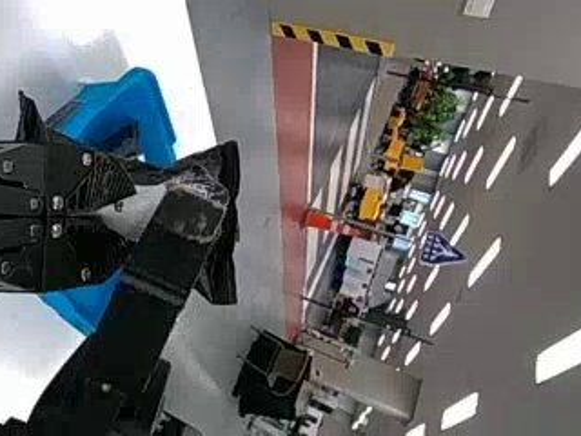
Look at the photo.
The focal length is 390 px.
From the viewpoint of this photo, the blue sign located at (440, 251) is 461.5 cm away.
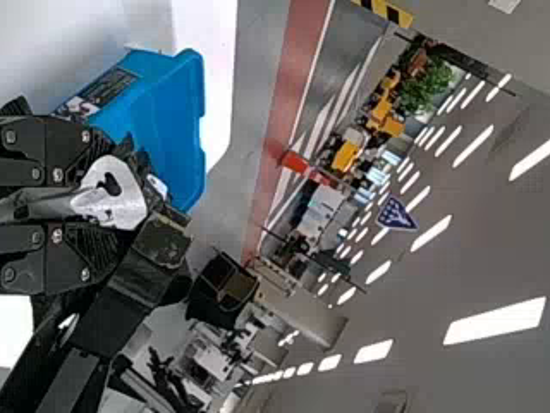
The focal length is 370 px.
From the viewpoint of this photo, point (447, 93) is 1022.6 cm away.
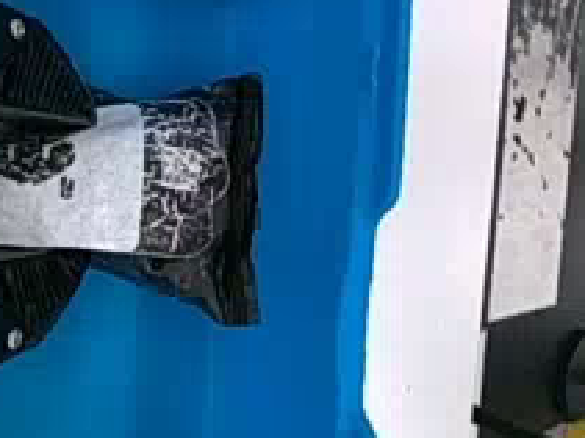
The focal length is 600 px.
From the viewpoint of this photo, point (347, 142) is 21.1 cm away.
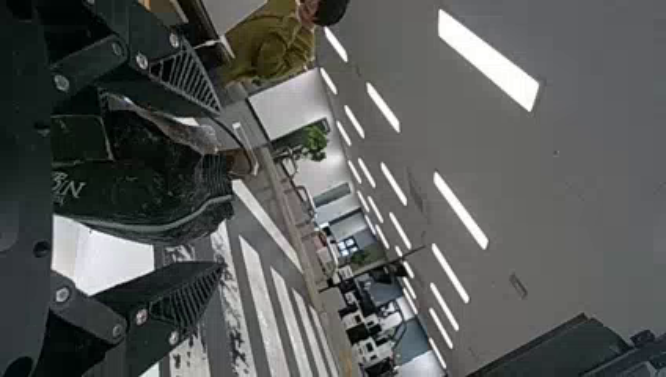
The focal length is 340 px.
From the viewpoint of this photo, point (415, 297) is 881.7 cm away.
